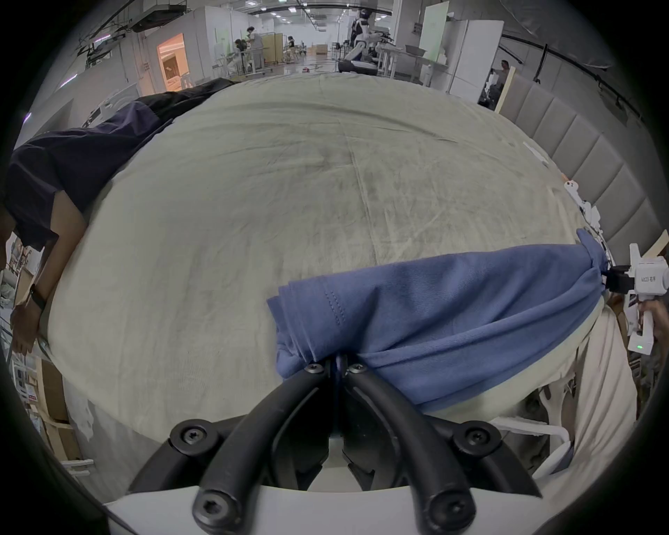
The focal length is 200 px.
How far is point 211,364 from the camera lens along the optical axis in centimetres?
10.1

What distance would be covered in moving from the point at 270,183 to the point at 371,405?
7.72 inches

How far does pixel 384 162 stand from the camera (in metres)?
0.210

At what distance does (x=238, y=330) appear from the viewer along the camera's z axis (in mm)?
113

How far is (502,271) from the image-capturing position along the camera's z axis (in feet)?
0.358

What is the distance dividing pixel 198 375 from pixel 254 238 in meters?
0.108

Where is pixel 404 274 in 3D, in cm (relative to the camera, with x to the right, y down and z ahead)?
(3.9, 0.4, 10.7)

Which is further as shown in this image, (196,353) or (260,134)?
(260,134)

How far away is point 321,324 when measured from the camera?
9.8 cm

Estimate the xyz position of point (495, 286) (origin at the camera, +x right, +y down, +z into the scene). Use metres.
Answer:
(0.113, 0.013, 0.110)

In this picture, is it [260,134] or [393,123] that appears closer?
[260,134]

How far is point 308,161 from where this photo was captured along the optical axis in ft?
0.656

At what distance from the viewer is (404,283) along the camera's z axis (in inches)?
4.16

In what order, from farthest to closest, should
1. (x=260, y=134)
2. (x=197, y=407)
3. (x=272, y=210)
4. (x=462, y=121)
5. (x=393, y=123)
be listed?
(x=462, y=121) → (x=393, y=123) → (x=260, y=134) → (x=272, y=210) → (x=197, y=407)

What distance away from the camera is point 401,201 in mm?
178

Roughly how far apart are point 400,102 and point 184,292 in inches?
23.05

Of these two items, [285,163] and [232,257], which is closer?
[232,257]

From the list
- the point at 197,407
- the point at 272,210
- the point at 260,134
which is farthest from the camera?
the point at 260,134

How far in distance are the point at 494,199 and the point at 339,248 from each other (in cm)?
23.8

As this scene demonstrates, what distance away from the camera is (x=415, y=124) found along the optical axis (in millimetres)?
291

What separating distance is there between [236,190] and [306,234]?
0.097 metres

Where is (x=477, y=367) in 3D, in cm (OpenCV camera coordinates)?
(9.3, 6.4, 9.6)

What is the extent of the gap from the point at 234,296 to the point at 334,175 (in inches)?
5.86
